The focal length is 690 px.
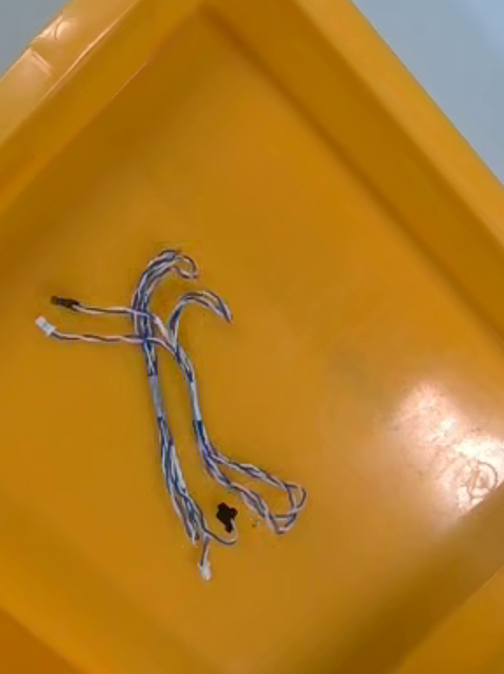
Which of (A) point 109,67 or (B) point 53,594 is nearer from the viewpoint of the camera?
(A) point 109,67

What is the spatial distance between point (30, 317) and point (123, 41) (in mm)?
124

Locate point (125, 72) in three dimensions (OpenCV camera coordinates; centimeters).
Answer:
(-5.4, -11.1, 29.5)

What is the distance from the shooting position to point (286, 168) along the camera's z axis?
0.321 m

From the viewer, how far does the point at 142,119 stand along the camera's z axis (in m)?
0.308

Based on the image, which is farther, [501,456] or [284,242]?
[501,456]

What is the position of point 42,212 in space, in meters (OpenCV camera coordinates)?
(-0.093, -0.055, 0.306)

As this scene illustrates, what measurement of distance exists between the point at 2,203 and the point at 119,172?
0.053 meters

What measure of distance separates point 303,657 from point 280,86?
280 mm

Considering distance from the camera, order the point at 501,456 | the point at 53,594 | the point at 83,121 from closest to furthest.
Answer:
the point at 83,121 → the point at 53,594 → the point at 501,456

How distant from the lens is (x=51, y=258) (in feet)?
1.012

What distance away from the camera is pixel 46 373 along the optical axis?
314 millimetres

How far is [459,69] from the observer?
1.086 feet

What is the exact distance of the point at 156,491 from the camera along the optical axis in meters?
0.328

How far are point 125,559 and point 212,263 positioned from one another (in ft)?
0.489

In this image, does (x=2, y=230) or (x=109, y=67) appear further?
(x=2, y=230)

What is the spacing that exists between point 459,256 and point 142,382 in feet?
0.499

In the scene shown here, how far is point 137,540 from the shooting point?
0.329 m

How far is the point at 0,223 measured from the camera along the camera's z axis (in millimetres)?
302

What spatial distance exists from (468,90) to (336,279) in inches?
4.20

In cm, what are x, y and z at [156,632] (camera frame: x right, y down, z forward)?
(-4.8, 14.9, 33.7)

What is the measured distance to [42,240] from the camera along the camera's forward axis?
307 mm

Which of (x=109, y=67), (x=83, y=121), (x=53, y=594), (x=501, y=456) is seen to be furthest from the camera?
(x=501, y=456)
